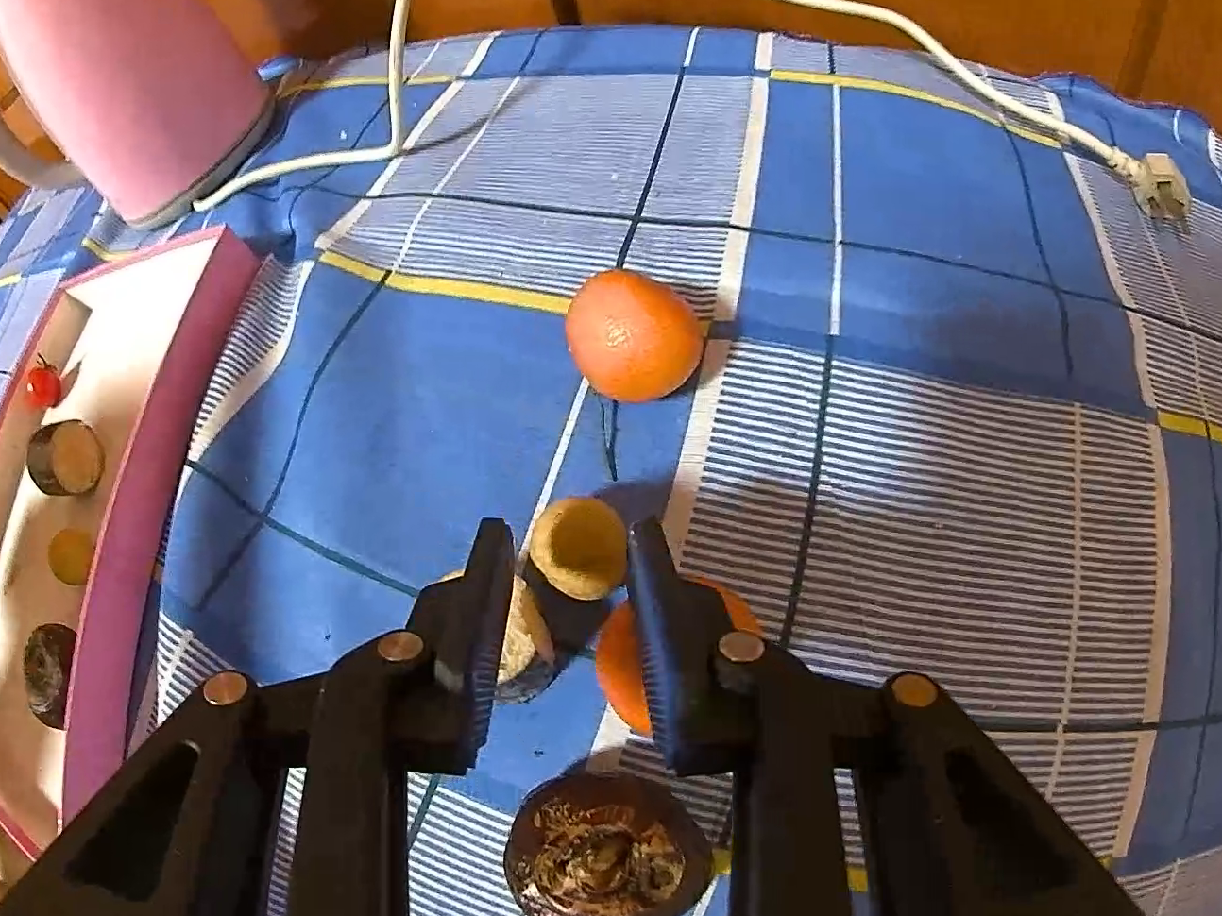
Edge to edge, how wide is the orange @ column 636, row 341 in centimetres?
3.5cm
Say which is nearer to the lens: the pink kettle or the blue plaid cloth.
the blue plaid cloth
